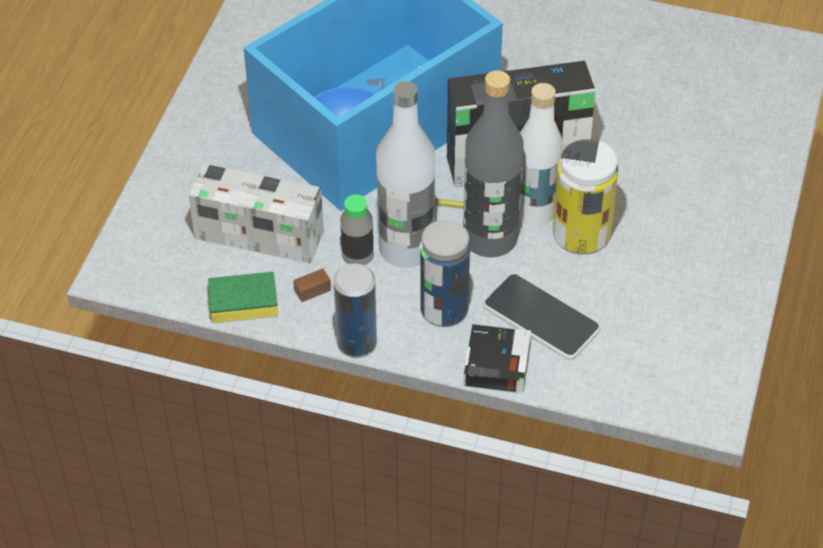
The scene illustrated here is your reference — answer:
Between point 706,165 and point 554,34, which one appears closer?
point 706,165

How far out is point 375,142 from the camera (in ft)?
8.175

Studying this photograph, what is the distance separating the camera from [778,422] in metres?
3.228

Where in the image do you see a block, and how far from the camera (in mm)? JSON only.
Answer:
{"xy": [312, 285], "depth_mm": 2421}

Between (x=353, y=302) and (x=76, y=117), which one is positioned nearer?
(x=353, y=302)

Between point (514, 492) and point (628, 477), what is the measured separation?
124 mm

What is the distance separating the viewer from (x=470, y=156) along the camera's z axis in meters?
2.353

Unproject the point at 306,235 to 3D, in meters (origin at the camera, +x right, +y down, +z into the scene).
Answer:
(-0.140, -0.052, 2.432)

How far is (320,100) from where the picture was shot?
8.604 ft

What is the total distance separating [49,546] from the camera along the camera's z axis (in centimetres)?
225.1

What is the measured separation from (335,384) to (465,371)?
0.980m

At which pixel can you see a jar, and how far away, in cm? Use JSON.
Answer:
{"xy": [585, 196], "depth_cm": 239.2}

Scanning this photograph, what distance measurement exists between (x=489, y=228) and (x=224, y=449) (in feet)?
2.037

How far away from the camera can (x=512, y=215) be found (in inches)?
95.71

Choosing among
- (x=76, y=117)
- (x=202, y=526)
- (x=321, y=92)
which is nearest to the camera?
(x=202, y=526)

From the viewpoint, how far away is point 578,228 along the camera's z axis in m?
2.442

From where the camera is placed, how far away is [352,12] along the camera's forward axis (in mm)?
2604

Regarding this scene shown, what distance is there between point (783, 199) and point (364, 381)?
39.35 inches

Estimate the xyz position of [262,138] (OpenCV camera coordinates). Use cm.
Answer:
(-21.3, -19.4, 261.2)
